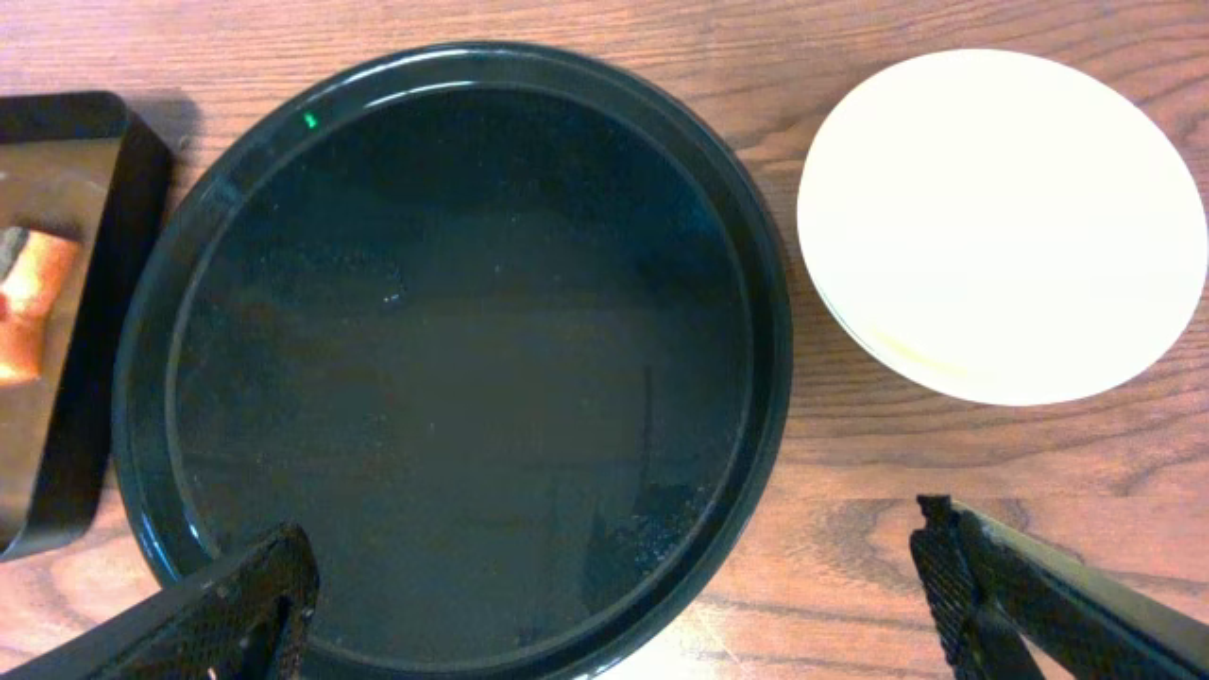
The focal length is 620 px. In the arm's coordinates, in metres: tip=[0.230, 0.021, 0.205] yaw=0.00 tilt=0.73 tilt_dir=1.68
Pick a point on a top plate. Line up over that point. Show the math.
Top plate: at (1000, 216)
Spot straight below the gripper: (644, 538)
Error right in the picture ≈ 0.188 m
Error up in the picture ≈ 0.161 m
Picture right, in the arm's axes = (cos(yaw), sin(yaw)) = (cos(0.00), sin(0.00)) = (1.000, 0.000)
Picture up, in the arm's axes = (-sin(yaw), cos(yaw)) = (0.000, 1.000)
Move = error right × picture right + error up × picture up = 0.188 × (1.000, 0.000) + 0.161 × (0.000, 1.000) = (0.188, 0.161) m
Goal = tip + move = (0.230, 0.021) + (0.188, 0.161) = (0.418, 0.182) m
Length of the move = √(0.188² + 0.161²) = 0.248 m
Lined up before moving (within 0.02 m)? 0.248 ≥ 0.02, so no
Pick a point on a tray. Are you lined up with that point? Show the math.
Tray: at (454, 323)
Spot straight below the gripper: (644, 538)
Error right in the picture ≈ -0.101 m
Error up in the picture ≈ 0.110 m
Picture right, in the arm's axes = (cos(yaw), sin(yaw)) = (cos(0.00), sin(0.00)) = (1.000, 0.000)
Picture up, in the arm's axes = (-sin(yaw), cos(yaw)) = (0.000, 1.000)
Move = error right × picture right + error up × picture up = -0.101 × (1.000, 0.000) + 0.110 × (0.000, 1.000) = (-0.101, 0.110) m
Goal = tip + move = (0.230, 0.021) + (-0.101, 0.110) = (0.129, 0.131) m
Length of the move = √((-0.101)² + 0.110²) = 0.149 m
Lined up (within 0.02 m)? 0.149 ≥ 0.02, so no
